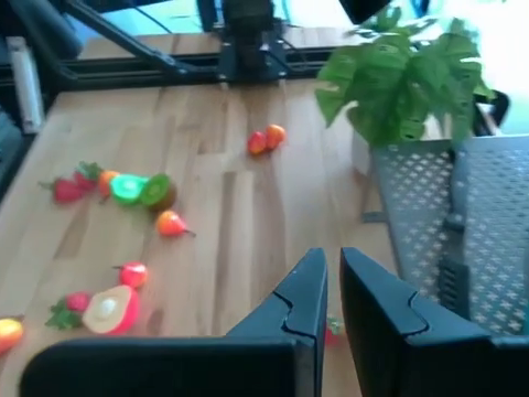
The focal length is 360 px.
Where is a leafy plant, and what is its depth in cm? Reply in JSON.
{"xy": [408, 78], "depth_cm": 34.3}
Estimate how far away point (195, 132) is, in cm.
59.1
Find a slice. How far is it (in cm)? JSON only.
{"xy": [111, 314], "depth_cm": 38.1}
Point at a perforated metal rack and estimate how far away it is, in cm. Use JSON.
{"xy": [525, 165], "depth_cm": 36.3}
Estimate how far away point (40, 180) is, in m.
0.531
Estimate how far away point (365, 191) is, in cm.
51.5
